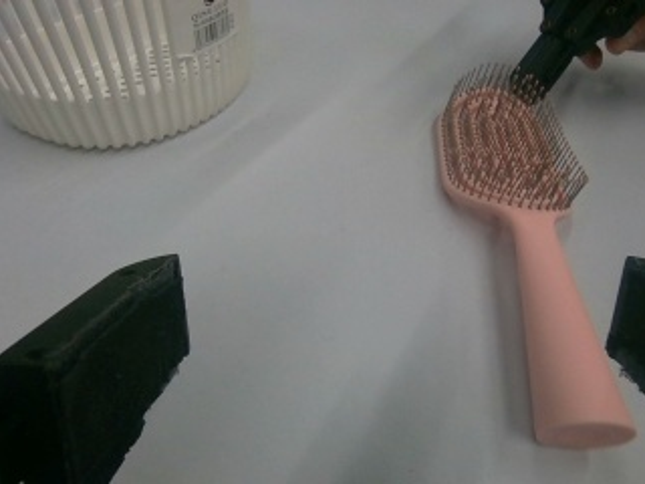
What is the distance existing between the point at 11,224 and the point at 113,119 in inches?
2.68

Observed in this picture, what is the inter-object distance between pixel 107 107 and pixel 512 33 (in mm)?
367

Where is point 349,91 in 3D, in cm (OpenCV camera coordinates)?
(2.0, -10.7, 31.1)

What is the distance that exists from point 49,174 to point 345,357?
0.589 feet

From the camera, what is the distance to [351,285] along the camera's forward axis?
0.20 meters

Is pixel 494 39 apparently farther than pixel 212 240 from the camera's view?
Yes

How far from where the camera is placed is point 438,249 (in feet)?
0.70

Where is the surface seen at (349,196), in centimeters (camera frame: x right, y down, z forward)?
(1.5, -2.4, 23.6)

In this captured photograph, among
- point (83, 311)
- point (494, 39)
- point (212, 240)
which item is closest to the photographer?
point (83, 311)

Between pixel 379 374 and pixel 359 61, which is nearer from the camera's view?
pixel 379 374

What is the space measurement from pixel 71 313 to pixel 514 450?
0.487 feet

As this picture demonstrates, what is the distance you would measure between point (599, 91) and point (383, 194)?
234 mm

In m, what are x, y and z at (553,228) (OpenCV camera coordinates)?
(0.107, -0.006, 0.195)

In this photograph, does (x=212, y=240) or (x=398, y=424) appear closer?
(x=398, y=424)

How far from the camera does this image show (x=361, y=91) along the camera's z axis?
1.024ft

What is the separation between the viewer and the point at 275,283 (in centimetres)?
19.6

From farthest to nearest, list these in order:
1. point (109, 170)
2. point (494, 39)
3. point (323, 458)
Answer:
point (494, 39) > point (109, 170) > point (323, 458)

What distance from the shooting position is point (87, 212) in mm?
218

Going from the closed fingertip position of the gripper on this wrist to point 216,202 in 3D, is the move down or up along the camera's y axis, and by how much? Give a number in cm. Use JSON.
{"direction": "up", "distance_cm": 2.7}

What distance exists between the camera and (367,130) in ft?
0.92

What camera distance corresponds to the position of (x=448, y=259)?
21.0 centimetres

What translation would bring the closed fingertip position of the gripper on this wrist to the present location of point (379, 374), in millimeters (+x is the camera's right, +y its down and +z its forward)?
(3, 44, 56)

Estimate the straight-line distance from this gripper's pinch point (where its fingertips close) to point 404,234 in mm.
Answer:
110

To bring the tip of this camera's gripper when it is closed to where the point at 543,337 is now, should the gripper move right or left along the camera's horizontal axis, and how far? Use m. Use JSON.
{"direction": "right", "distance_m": 0.063}

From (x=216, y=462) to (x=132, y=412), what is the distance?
8.4cm

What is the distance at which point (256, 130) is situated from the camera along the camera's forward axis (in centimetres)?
27.2

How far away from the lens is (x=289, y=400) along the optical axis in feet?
0.53
